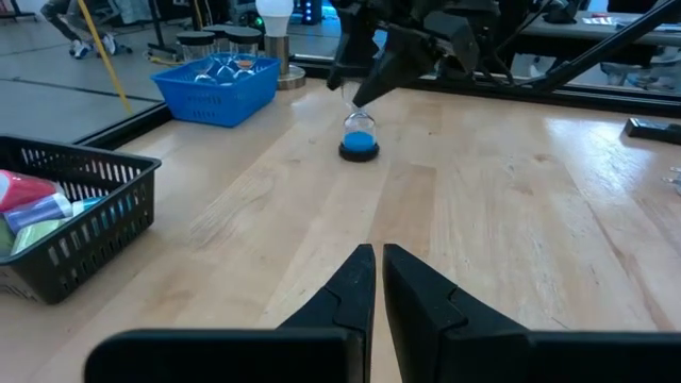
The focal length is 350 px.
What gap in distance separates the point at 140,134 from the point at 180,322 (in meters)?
0.296

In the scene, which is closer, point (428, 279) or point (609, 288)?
point (428, 279)

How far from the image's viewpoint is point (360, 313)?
0.063 meters

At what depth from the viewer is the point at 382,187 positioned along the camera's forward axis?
0.331 m

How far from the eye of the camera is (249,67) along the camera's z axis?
1.541 feet

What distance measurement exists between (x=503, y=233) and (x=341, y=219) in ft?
0.435

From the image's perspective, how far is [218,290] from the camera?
21.9 cm

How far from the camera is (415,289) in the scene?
0.241 feet

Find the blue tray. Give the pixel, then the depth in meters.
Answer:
(218, 96), 0.410 meters

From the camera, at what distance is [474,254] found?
25.6 cm

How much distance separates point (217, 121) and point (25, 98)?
3.312 m

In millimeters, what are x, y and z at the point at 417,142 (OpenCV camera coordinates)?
(91, -66, 421)

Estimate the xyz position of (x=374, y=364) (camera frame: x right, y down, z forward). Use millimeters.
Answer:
(16, 89, 182)

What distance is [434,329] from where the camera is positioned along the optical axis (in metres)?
0.061

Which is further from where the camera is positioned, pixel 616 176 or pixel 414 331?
pixel 616 176

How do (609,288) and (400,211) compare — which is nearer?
(609,288)

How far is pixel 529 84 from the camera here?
0.559 m

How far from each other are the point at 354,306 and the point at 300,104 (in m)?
0.482
